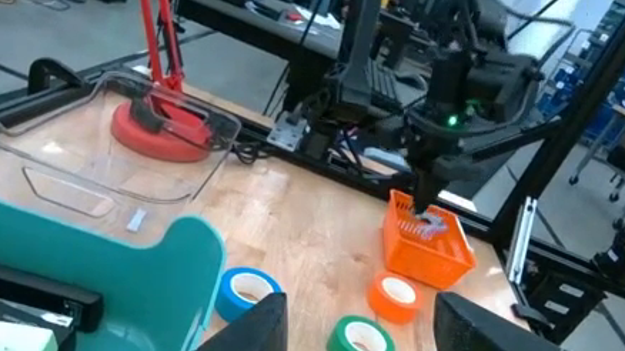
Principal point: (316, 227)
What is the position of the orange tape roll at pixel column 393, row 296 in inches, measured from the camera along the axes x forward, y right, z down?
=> (20.6, 3.4, 3.1)
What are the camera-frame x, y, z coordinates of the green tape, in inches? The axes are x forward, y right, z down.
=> (17.2, 1.7, 4.4)
